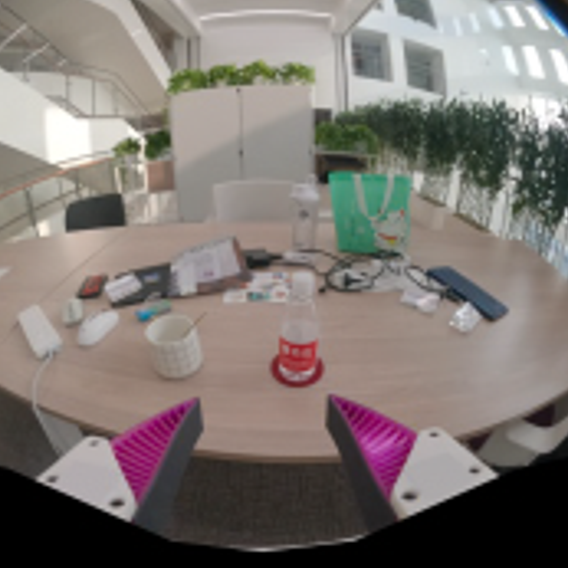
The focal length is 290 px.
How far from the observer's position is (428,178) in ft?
11.473

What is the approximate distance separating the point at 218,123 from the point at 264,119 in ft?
1.565

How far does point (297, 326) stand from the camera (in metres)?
0.396

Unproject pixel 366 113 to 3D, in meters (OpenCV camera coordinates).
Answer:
(1.537, -3.089, 4.377)

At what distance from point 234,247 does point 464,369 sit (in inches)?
25.87

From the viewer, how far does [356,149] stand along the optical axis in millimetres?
2861

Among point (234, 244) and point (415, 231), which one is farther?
point (415, 231)

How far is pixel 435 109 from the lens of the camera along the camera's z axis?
2.819 metres

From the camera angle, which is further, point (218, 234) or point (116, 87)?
point (116, 87)

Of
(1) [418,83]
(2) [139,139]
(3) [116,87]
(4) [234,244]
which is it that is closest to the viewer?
(4) [234,244]

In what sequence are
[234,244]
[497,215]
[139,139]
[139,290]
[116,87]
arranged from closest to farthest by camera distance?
[139,290], [234,244], [497,215], [139,139], [116,87]

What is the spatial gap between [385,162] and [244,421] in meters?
4.799

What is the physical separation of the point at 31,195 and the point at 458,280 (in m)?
4.526

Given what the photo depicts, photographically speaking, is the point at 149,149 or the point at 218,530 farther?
the point at 149,149

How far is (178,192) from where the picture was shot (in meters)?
2.893

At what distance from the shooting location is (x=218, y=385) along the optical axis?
16.70 inches

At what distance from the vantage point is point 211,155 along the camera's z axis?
274.6 centimetres

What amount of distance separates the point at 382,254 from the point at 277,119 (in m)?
2.421

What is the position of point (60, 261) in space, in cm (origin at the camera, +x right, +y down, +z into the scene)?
(-84.4, -9.4, 84.4)

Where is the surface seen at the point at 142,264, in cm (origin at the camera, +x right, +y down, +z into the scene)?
(-43.2, -6.3, 80.7)

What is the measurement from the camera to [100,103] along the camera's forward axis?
374.4 centimetres

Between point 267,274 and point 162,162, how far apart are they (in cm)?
279.8

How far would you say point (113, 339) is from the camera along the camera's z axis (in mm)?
497
